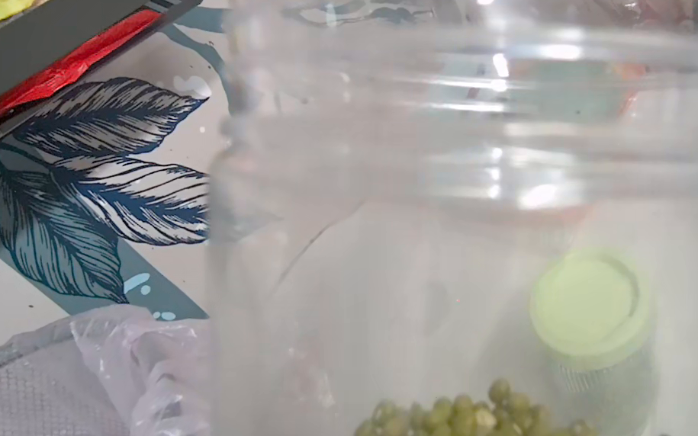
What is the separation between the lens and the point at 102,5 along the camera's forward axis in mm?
436

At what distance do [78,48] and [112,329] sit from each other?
257 millimetres

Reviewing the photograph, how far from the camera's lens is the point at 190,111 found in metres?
0.668

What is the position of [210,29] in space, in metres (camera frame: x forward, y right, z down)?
(0.663, -0.160, -0.217)

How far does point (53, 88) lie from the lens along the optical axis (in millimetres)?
437

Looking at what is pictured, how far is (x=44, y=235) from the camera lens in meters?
0.607

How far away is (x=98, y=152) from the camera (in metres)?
0.621

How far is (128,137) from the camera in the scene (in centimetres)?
63.6

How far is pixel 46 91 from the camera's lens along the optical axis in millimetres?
436

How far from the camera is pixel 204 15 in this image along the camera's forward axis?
65.7 centimetres

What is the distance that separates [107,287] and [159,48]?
0.257 m

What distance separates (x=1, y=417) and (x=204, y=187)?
0.401 metres

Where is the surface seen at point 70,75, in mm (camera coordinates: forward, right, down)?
(442, -204, -104)

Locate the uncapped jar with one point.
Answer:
[488,209]
